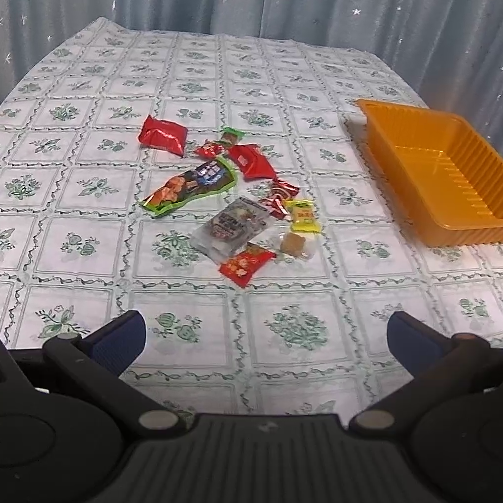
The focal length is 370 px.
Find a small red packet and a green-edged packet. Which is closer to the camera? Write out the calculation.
Small red packet: at (246, 264), depth ≈ 33.3 cm
Green-edged packet: at (191, 186), depth ≈ 39.3 cm
Depths: 33.3 < 39.3
Closer: small red packet
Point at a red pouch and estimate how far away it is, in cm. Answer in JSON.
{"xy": [161, 135], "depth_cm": 44.8}
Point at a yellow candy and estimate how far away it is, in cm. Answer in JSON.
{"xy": [304, 216], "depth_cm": 40.1}
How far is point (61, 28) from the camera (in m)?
0.79
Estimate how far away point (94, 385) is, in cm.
7.0
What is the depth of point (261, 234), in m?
0.39
